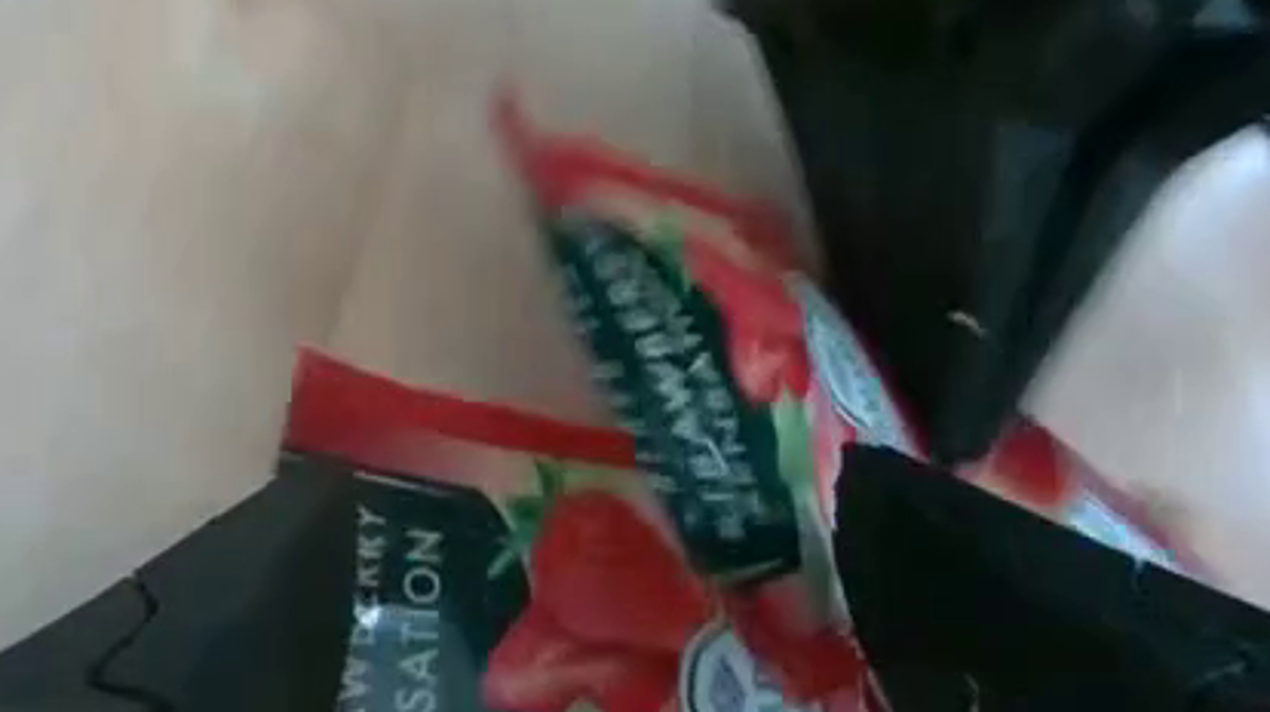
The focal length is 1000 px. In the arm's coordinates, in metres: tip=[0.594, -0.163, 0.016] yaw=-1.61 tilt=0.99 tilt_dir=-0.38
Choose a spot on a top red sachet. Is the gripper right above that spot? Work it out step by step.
Top red sachet: at (685, 391)
Spot straight below the gripper: (588, 475)
Offset right in the image ≈ 0.012 m
Offset up in the image ≈ 0.011 m
Image right, in the arm's axes = (cos(yaw), sin(yaw)) = (cos(-1.61), sin(-1.61)) = (-0.039, -0.999)
Image up, in the arm's axes = (-sin(yaw), cos(yaw)) = (0.999, -0.039)
Move = offset right × image right + offset up × image up = 0.012 × (-0.039, -0.999) + 0.011 × (0.999, -0.039) = (0.011, -0.012) m
New position = tip + move = (0.594, -0.163) + (0.011, -0.012) = (0.605, -0.175) m
Distance to move = √(0.011² + (-0.012)²) = 0.016 m
Lined up (within 0.02 m)? 0.016 < 0.02, so yes
